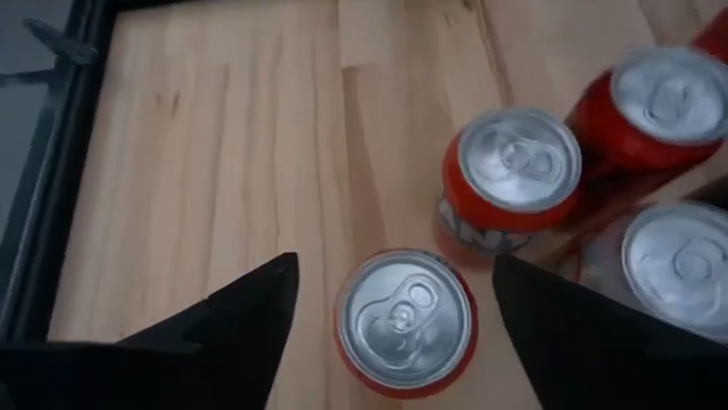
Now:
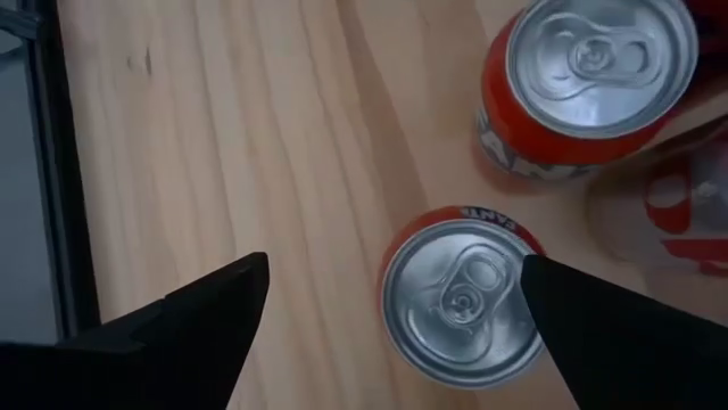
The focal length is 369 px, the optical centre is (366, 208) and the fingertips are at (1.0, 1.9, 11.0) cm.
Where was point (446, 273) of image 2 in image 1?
[393, 292]
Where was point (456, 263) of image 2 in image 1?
[402, 285]
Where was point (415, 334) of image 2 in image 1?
[360, 338]
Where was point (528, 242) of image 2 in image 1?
[459, 278]
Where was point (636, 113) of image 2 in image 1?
[547, 197]
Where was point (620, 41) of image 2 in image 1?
[534, 149]
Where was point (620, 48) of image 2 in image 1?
[534, 154]
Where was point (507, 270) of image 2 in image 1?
[440, 295]
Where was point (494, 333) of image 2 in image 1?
[423, 343]
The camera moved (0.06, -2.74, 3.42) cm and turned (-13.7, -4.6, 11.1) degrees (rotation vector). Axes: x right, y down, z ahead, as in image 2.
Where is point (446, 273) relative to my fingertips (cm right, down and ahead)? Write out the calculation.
Same point in image 1: (393, 292)
Lens distortion: small
With the camera's turn undone = (393, 292) rotated by (13.7, 4.6, -11.1) degrees = (429, 194)
Parallax in y = 194 − 273 = -79 px
Pixels from centre = 194 − 208 = -14 px
Depth = (focal length × move down − pixels from centre × move ahead) ÷ parallax = (369 × (-2.74) − (-14) × 3.42) ÷ (-79) = (-1011.06 − (-47.88)) ÷ (-79) = -963.18 ÷ (-79) = 12.2 cm
Right of the camera = (x − centre x) × depth ÷ focal length = (446 − 366) × 12.2 ÷ 369 = 2.6 cm
Down from the camera = (y − centre y) × depth ÷ focal length = (273 − 208) × 12.2 ÷ 369 = 2.1 cm
From the fingertips = (right, down, depth) − fingertips = (2.6, 2.1, 12.2) − (1.0, 1.9, 11.0) = (1.6, 0.2, 1.2) cm
Between the fingers? maybe
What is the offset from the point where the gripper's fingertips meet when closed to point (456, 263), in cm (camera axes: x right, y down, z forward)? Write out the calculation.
Same point in image 1: (402, 285)
Lens distortion: small
With the camera's turn undone = (402, 285) rotated by (13.7, 4.6, -11.1) degrees = (437, 185)
Parallax in y = 185 − 263 = -78 px
Pixels from centre = 185 − 208 = -23 px
Depth = (focal length × move down − pixels from centre × move ahead) ÷ parallax = (369 × (-2.74) − (-23) × 3.42) ÷ (-78) = (-1011.06 − (-78.66)) ÷ (-78) = -932.4 ÷ (-78) = 12.0 cm
Right of the camera = (x − centre x) × depth ÷ focal length = (456 − 366) × 12.0 ÷ 369 = 2.9 cm
Down from the camera = (y − centre y) × depth ÷ focal length = (263 − 208) × 12.0 ÷ 369 = 1.8 cm
From the fingertips = (right, down, depth) − fingertips = (2.9, 1.8, 12.0) − (1.0, 1.9, 11.0) = (1.9, -0.1, 1.0) cm
Between the fingers? maybe
